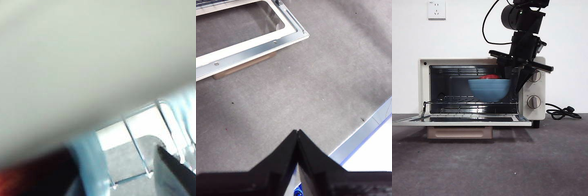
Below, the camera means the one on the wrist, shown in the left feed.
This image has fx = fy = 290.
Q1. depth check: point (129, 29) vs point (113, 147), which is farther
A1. point (113, 147)

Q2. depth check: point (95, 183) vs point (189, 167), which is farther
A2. point (189, 167)

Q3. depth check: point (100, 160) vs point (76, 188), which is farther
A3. point (100, 160)

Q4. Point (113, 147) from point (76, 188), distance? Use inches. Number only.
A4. 5.9

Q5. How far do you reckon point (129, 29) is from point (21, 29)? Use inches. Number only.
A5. 1.6

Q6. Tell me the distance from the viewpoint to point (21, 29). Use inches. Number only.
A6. 4.2

